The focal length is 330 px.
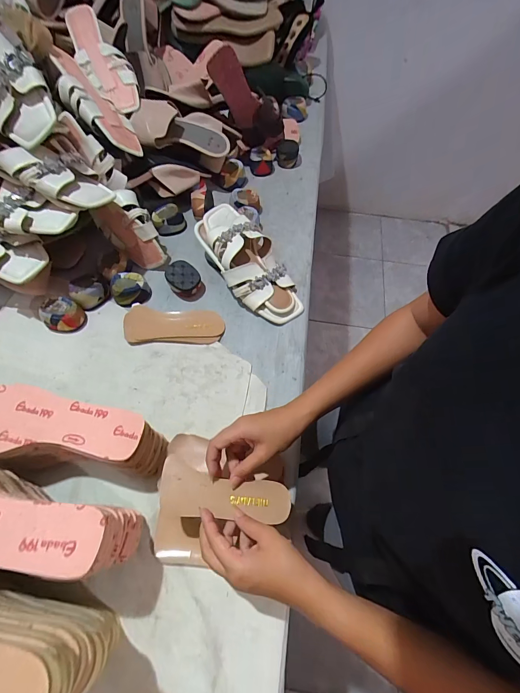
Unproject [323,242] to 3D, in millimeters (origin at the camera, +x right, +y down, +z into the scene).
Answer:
(311, -507, 1594)

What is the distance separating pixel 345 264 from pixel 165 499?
1431 millimetres

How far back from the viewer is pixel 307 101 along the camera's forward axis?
2.673 ft

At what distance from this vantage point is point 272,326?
1.839ft

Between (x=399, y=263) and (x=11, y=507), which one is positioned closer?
(x=11, y=507)

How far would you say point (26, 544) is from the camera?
0.941ft

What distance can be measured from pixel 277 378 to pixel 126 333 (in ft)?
0.85

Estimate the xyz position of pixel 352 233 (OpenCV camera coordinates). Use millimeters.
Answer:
(472, -572, 1657)

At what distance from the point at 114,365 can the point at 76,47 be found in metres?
0.58

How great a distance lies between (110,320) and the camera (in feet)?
1.80

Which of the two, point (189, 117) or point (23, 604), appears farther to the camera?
point (189, 117)

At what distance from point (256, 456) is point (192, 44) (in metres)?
0.79

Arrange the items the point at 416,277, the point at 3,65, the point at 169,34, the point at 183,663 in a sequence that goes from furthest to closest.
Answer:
the point at 416,277
the point at 169,34
the point at 3,65
the point at 183,663

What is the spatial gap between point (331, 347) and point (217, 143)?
97.3 cm

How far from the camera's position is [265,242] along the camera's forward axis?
0.58 metres

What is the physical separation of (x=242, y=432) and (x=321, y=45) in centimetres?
106.9

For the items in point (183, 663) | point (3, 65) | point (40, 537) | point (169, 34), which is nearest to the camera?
point (40, 537)

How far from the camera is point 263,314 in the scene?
1.837 feet

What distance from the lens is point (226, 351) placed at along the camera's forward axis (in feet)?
1.74

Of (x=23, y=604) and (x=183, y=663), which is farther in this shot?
(x=183, y=663)

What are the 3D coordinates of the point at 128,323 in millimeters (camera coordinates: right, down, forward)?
(-220, -39, 545)

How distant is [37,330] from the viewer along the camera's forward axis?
1.761 feet

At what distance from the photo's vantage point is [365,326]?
1477mm
